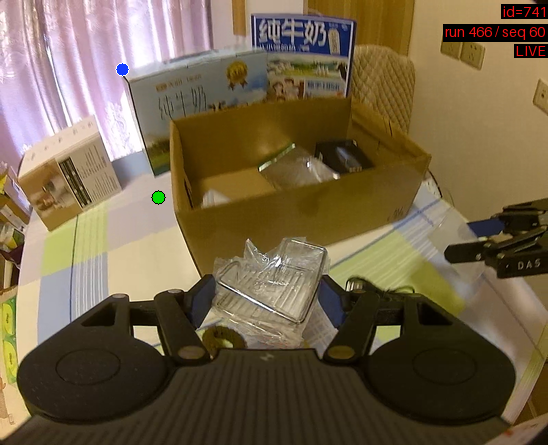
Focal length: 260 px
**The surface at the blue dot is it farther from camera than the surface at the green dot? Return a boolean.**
true

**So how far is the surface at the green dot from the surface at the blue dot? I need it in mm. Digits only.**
1056

